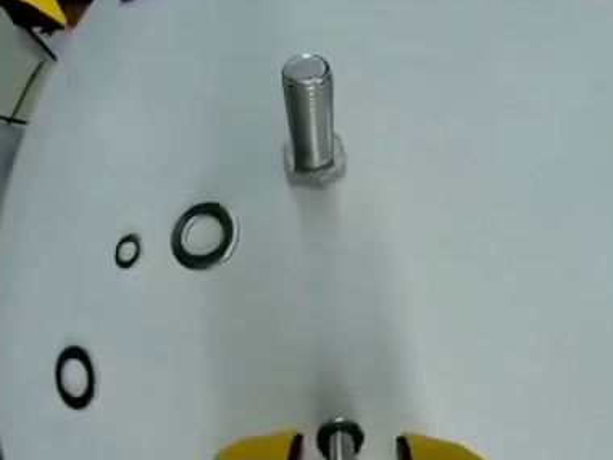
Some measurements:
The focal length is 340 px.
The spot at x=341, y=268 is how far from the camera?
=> 159 mm.
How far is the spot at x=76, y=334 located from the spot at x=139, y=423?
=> 64 mm.
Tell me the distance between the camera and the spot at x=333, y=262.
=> 161 mm.
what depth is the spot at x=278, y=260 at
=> 163 mm.
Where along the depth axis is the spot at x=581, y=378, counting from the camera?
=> 126 mm.
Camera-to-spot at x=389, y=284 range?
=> 154 mm.
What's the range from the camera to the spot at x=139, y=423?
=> 137 mm.
